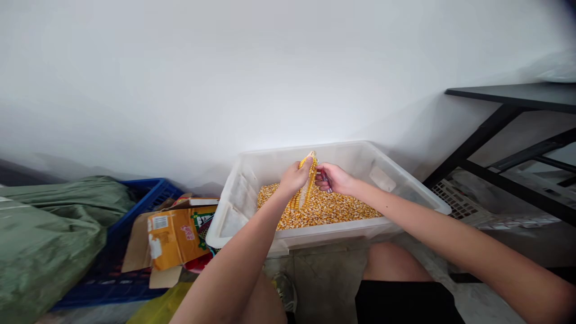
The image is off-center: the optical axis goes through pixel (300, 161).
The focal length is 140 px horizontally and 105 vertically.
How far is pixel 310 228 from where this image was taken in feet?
0.919

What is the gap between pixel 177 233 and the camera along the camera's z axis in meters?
0.452

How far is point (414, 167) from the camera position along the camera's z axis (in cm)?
77.0

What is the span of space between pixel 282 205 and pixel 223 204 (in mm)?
151

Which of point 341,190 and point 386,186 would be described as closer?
point 341,190

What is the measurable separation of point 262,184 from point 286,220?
26.9 centimetres

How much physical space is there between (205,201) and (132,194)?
0.373 m

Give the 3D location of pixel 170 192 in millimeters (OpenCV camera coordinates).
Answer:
(-612, 191, 671)

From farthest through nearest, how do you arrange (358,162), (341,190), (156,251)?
(358,162) → (156,251) → (341,190)

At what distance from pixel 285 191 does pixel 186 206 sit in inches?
17.83

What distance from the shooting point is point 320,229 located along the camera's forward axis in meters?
0.276

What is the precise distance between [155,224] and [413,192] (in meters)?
0.744

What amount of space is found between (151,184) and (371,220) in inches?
38.03

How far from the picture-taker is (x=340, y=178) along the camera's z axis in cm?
31.9

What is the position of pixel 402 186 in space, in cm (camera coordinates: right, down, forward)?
(28.7, 9.2, 39.9)

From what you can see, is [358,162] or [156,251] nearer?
[156,251]

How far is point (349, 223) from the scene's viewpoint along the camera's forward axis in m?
0.280

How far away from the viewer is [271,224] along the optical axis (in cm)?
24.4

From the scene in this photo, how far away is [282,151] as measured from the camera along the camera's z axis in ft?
1.794

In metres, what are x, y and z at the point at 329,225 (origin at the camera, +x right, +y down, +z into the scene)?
(0.058, 0.166, 0.280)

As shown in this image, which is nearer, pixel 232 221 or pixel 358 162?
pixel 232 221

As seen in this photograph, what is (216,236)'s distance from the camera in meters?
0.273

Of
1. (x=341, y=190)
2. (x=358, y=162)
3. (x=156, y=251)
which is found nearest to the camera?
(x=341, y=190)
